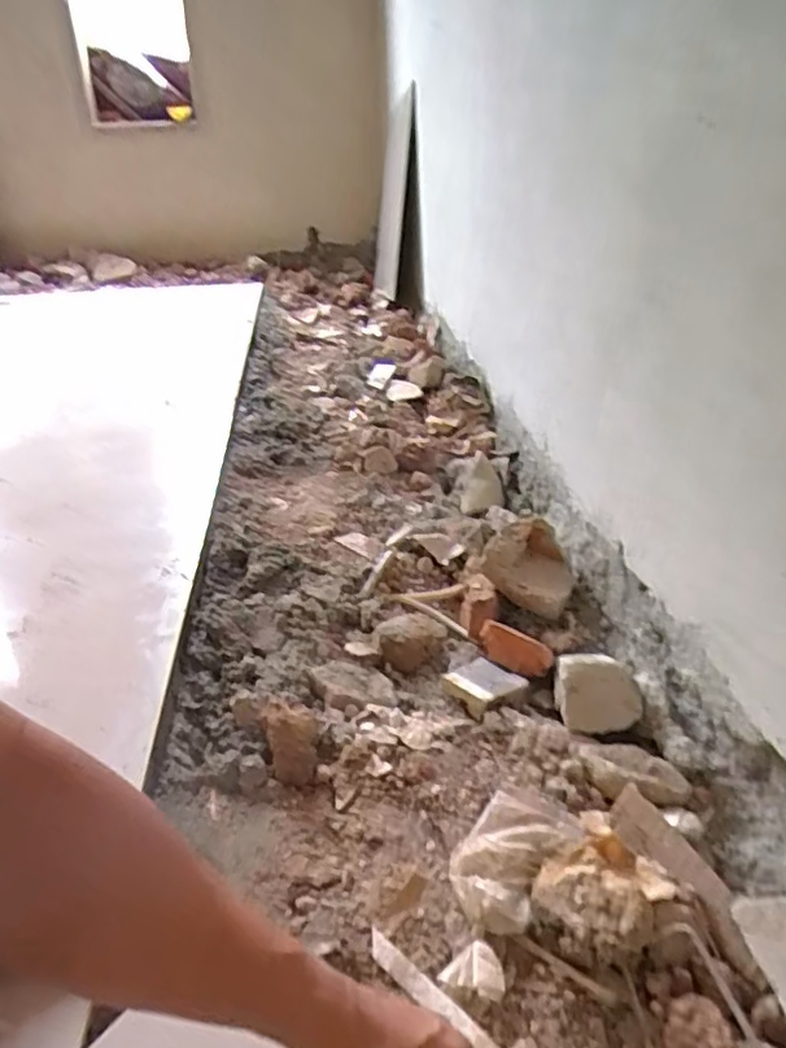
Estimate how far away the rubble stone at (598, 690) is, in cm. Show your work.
Edges: (553, 696), (642, 696)
Actual span ≈ 8.8 cm
Span in pixels = 642 - 553 = 89 px
Focal length ≈ 720 px
Depth = focal length · actual span / span in pixels = 720 · 8.8 / 89 = 71.2 cm
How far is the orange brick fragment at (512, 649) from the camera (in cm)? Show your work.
Edges: (479, 633), (550, 669)
Actual span ≈ 9.2 cm
Span in pixels = √((550 - 479)² + (669 - 633)²) = 80 px
Depth = focal length · actual span / span in pixels = 720 · 9.2 / 80 = 82.8 cm
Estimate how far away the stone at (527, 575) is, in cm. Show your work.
Edges: (496, 532), (563, 613)
Actual span ≈ 13.3 cm
Span in pixels = √((563 - 496)² + (613 - 532)²) = 105 px
Depth = focal length · actual span / span in pixels = 720 · 13.3 / 105 = 91.2 cm
